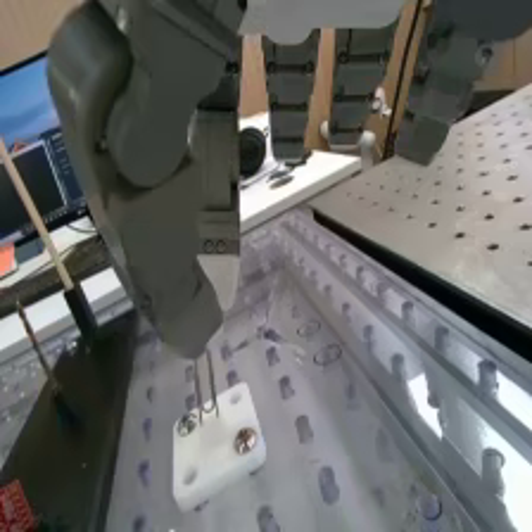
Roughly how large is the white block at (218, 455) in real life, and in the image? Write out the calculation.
Physical size ≈ 3.8 cm
Endpoints: (192, 412), (234, 481)
Apparent size = √((234 − 192)² + (481 − 412)²) = 81 px
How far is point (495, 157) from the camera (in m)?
0.288
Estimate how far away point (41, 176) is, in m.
0.874
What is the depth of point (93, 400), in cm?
19.9
